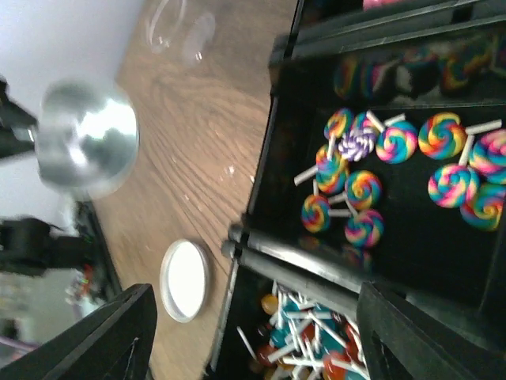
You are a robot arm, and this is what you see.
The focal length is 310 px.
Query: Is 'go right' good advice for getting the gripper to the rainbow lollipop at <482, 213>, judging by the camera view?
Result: yes
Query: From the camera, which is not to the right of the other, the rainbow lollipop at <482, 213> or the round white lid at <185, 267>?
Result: the round white lid
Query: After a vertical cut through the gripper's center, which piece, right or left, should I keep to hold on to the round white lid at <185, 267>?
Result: left
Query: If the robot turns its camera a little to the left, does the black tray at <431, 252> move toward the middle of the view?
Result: no
